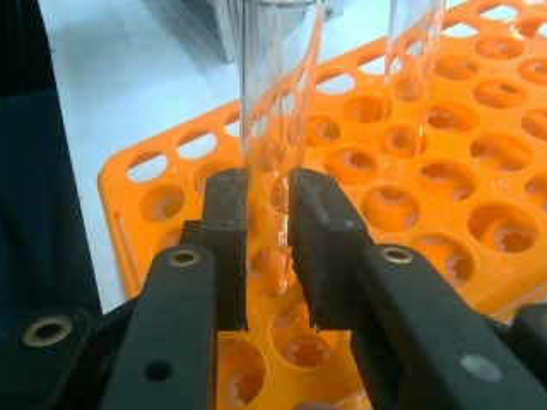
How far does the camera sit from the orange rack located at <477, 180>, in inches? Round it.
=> 5
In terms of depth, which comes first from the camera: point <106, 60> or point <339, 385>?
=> point <339, 385>
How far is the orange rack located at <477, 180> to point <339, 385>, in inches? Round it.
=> 3
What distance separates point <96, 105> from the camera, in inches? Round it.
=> 10
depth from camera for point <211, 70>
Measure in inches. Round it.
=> 11
